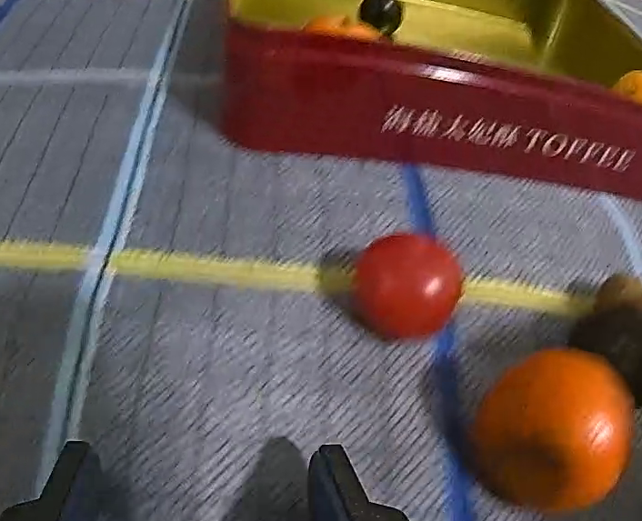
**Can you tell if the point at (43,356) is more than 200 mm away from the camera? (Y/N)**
N

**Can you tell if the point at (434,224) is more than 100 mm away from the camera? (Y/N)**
Y

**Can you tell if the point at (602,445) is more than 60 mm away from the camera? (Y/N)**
Y

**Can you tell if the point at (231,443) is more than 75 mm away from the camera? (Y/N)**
Y

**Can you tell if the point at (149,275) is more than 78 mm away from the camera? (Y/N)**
Y

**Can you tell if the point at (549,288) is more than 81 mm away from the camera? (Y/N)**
Y

